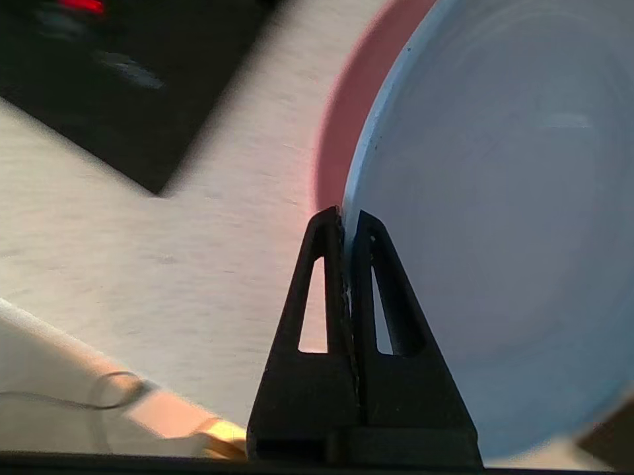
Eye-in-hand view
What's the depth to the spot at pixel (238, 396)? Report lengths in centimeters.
24.6
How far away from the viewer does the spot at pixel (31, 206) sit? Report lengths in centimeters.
19.3
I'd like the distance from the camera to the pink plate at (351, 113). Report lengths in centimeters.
19.5
